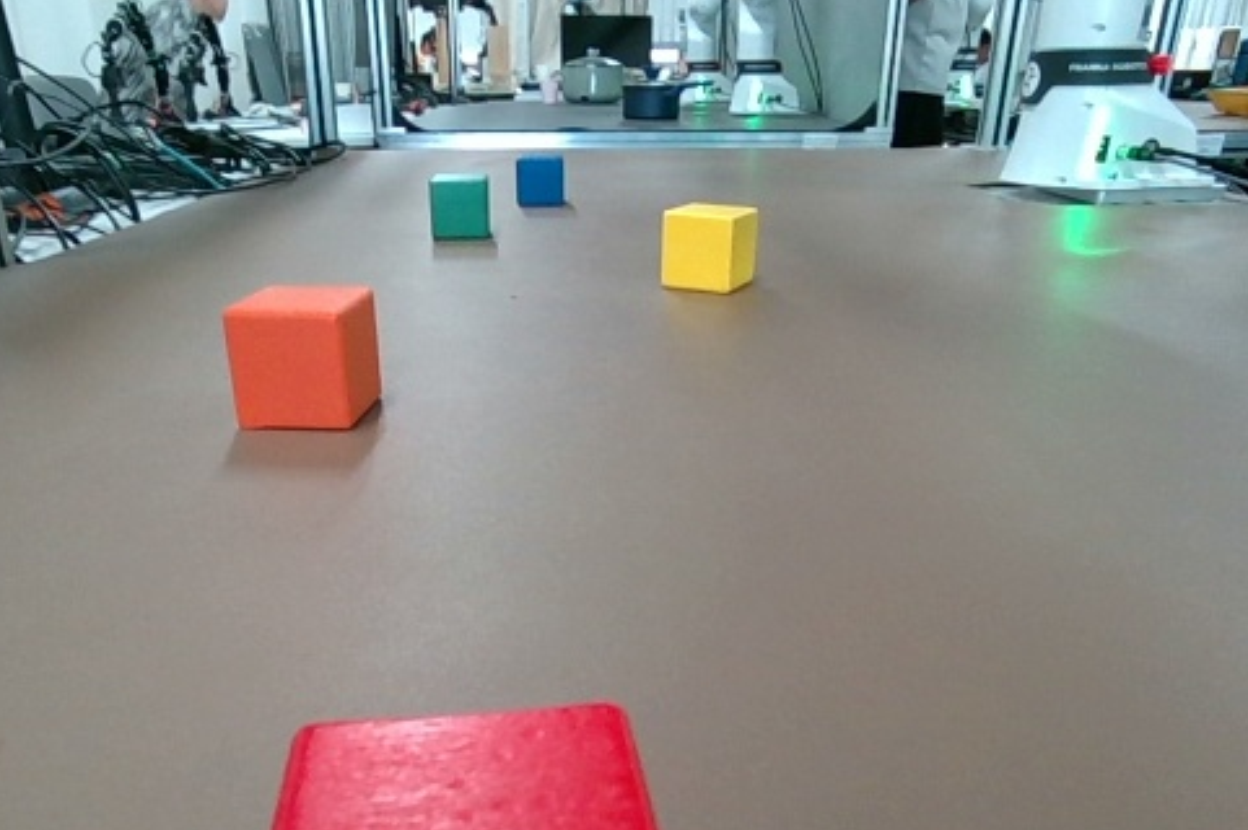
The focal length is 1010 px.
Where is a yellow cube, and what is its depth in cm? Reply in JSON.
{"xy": [709, 242], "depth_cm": 64.7}
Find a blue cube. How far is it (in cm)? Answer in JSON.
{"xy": [540, 177], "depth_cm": 106.0}
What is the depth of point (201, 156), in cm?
149.7
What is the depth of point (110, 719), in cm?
22.9
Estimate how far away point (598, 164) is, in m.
1.481
